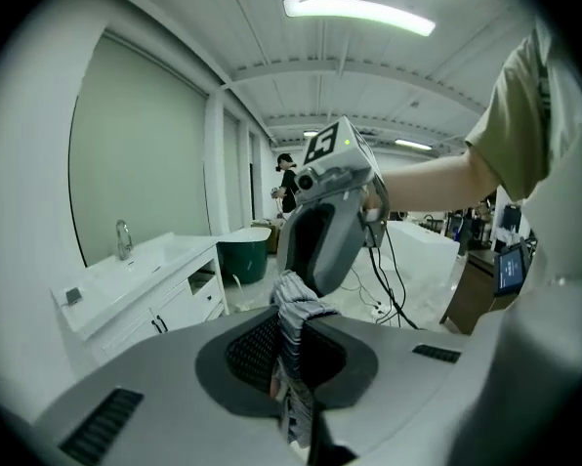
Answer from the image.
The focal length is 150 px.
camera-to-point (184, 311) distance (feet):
2.2
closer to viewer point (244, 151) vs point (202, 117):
point (202, 117)
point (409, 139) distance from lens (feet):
9.5
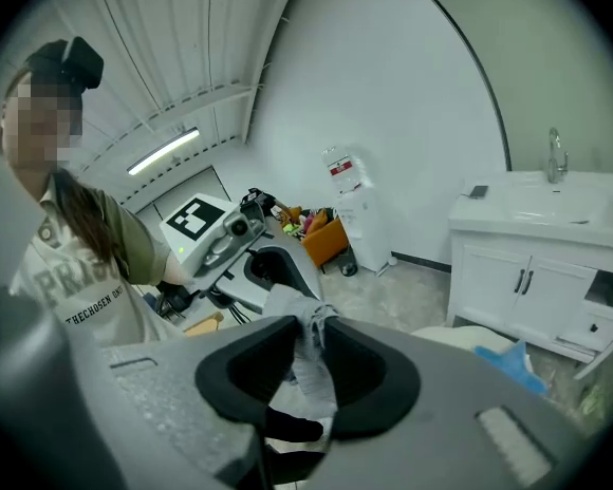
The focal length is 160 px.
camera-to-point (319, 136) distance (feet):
4.9
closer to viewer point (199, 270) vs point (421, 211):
point (199, 270)
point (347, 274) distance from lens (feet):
5.8
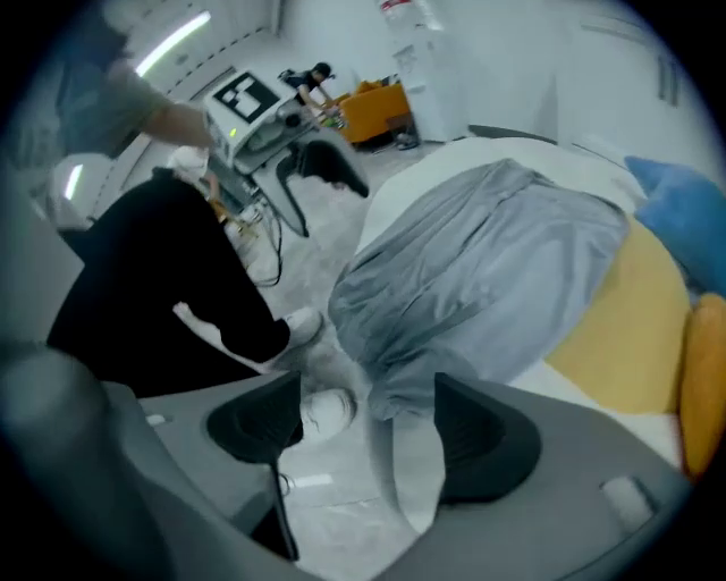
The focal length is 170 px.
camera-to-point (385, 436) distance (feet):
0.5
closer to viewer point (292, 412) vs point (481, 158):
point (292, 412)
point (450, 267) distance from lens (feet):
0.6
